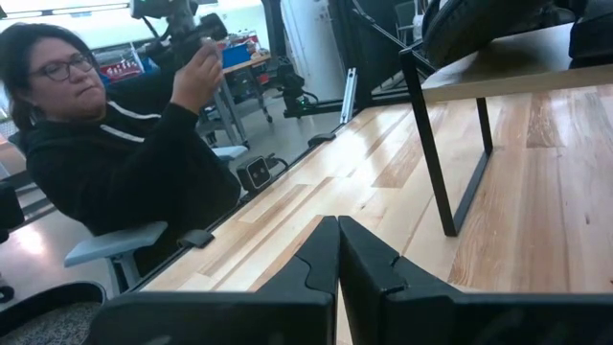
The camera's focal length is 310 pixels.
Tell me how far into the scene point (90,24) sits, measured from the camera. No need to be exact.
272 cm
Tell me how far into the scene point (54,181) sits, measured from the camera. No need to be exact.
51 cm
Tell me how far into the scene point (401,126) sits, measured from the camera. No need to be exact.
63 cm
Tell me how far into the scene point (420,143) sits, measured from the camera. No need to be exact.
53 cm
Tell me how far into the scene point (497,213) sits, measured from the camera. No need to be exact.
31 cm
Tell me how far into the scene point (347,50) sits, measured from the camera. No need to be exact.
78 cm
